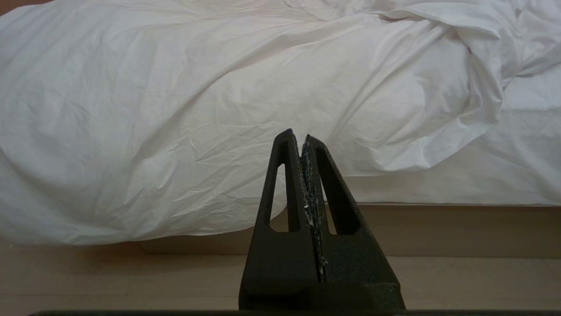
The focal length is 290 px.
[request] Tell me: the duvet at (x=169, y=106) or the spot at pixel (x=405, y=204), which is nearer the camera? Reply in plain English.
[reply] That would be the duvet at (x=169, y=106).
[request] camera to the spot at pixel (x=100, y=89) distance pls
Reply in plain English.
[reply] Roughly 49.6 cm from the viewpoint.
[request] i need the depth for the spot at pixel (x=43, y=295)
Reply in plain English.
[reply] Its depth is about 76.9 cm.
[request] Looking at this photo, what's the depth of the spot at pixel (x=335, y=114)? Reply in plain English.
[reply] Around 45.5 cm.
[request] From the camera's point of view, which is nearer: the spot at pixel (x=241, y=244) or the spot at pixel (x=175, y=109)? Reply in plain English.
[reply] The spot at pixel (x=175, y=109) is closest.
[request] how far is the spot at pixel (x=335, y=114) from the duvet at (x=169, y=106) in real life
Reply in plain English.
[reply] About 26.3 cm apart.
[request] How far is the spot at pixel (x=175, y=109) located from the spot at pixel (x=405, y=204)? Reply in plain English.
[reply] Close to 49.2 cm.
[request] Say how far the spot at pixel (x=241, y=244) is from the spot at pixel (x=100, y=89). Reply in plain English.
[reply] Approximately 53.7 cm.
